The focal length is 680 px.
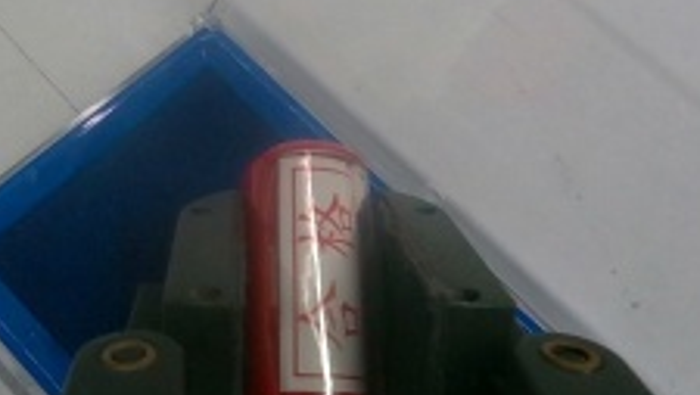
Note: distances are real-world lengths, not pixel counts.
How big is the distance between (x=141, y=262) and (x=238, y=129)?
0.038 metres

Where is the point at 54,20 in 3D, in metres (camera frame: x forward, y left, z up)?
(0.167, 0.077, 0.046)

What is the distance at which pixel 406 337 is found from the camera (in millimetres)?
87

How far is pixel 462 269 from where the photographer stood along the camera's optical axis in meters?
0.085

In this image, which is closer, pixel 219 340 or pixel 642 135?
pixel 219 340

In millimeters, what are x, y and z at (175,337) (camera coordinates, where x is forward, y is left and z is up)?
(75, 20, -16)

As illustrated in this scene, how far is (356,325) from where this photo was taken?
0.095 metres

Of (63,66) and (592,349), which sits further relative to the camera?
(63,66)

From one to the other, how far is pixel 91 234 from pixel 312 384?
2.71 inches

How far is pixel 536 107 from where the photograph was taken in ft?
0.629

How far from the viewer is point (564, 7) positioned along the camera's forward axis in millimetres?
207

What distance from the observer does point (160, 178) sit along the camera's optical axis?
14.3cm

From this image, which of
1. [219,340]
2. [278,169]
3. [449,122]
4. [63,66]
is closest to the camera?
[219,340]

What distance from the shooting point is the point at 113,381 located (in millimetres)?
64

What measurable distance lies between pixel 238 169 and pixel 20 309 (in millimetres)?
55

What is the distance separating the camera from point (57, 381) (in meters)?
0.123

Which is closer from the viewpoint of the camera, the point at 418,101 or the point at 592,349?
the point at 592,349

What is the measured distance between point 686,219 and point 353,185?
119 millimetres

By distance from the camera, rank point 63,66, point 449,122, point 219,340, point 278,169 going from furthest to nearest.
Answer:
point 449,122, point 63,66, point 278,169, point 219,340

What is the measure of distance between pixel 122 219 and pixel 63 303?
0.021 metres

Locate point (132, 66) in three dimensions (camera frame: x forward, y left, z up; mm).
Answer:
(168, 56, 34)

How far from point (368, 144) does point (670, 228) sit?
81 millimetres

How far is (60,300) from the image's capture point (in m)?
0.129
